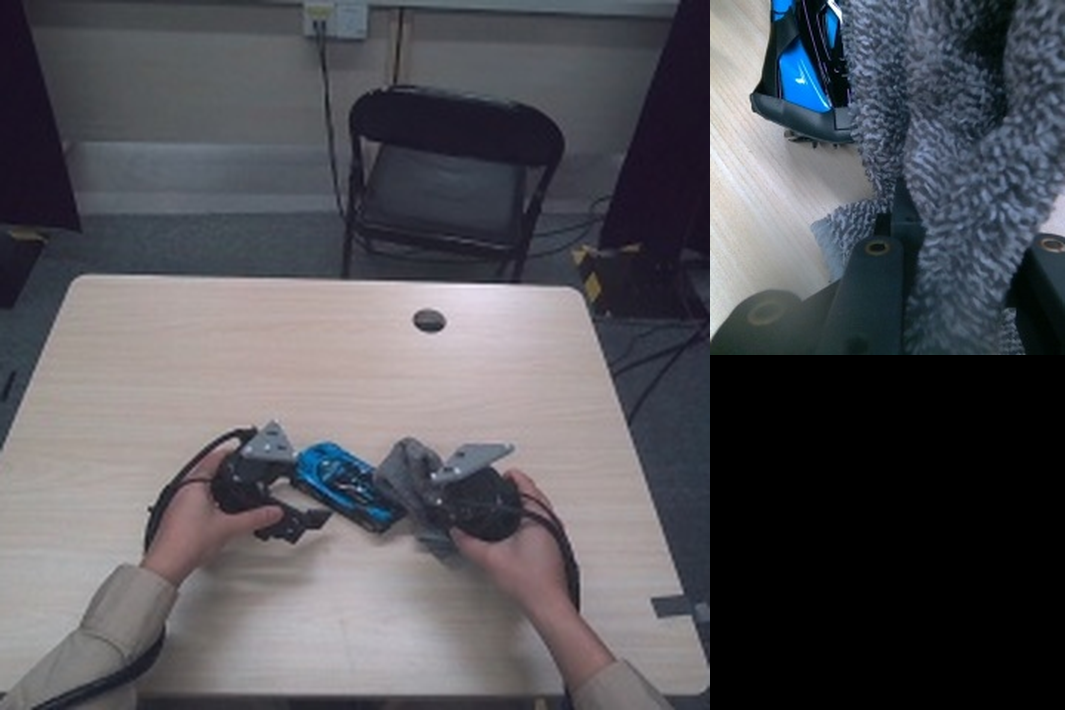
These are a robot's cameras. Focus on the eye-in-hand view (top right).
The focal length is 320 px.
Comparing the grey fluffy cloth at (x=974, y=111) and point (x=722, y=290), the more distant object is point (x=722, y=290).
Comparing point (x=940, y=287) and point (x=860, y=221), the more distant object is point (x=860, y=221).
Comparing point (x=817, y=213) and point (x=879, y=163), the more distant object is point (x=817, y=213).
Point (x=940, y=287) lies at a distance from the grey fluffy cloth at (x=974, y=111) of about 41 millimetres.
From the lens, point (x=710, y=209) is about 127 millimetres away.
